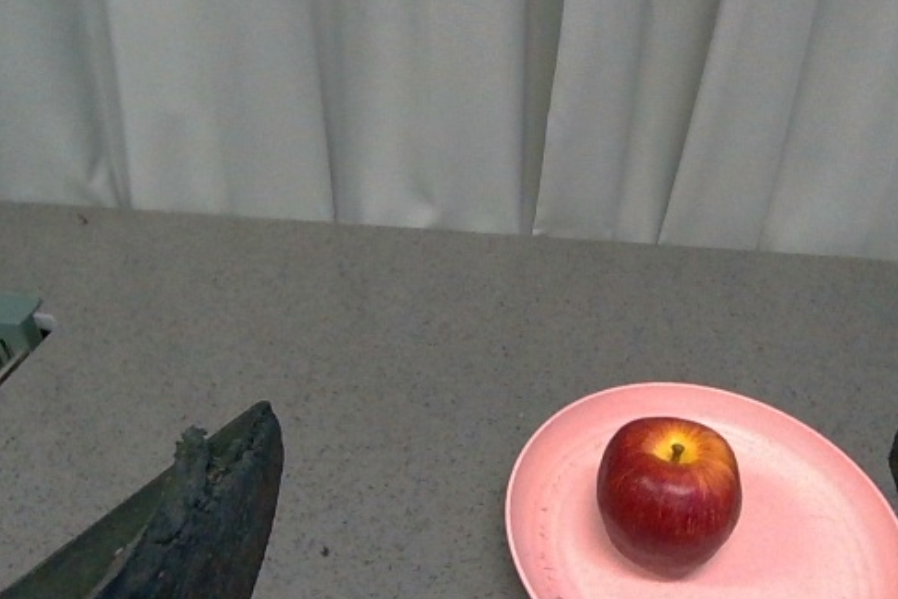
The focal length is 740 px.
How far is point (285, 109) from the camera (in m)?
0.67
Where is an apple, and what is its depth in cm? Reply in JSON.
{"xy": [667, 482], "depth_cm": 37.4}
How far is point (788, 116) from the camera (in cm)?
65.5
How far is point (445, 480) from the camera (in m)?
0.46
